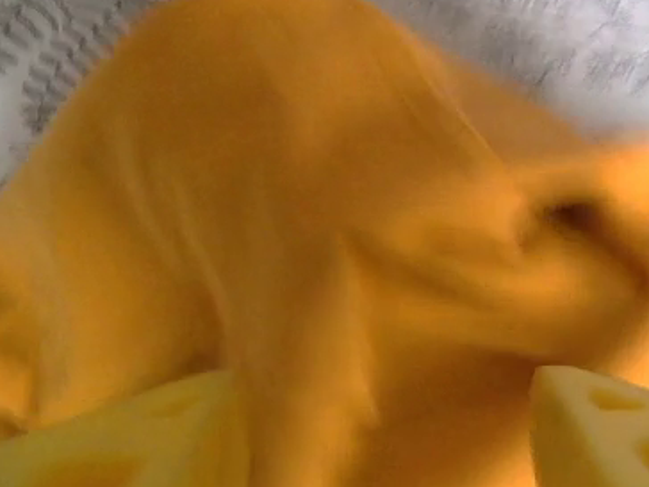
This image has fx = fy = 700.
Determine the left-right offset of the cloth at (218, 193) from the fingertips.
Probably 43 millimeters to the left.
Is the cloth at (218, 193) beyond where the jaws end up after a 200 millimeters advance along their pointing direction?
No.
